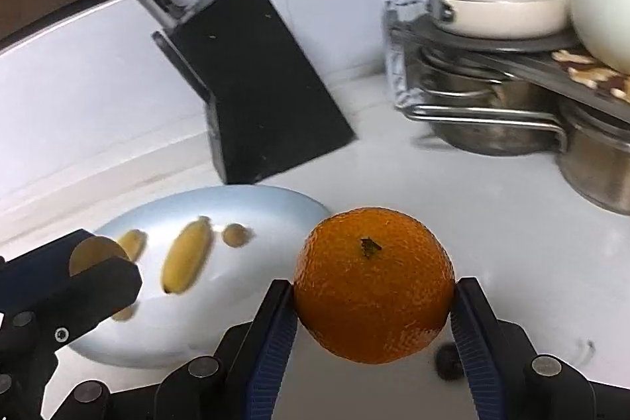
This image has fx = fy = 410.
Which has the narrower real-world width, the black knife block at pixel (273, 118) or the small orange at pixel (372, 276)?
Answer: The small orange
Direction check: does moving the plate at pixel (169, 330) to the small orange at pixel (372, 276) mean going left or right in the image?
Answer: Right
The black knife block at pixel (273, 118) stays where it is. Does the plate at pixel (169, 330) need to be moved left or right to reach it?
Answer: Right
